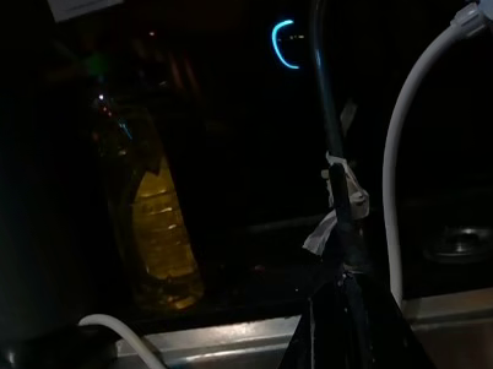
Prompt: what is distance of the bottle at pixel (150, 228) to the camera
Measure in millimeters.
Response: 508 mm.

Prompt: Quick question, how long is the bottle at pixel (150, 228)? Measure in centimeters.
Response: 23.4 cm.

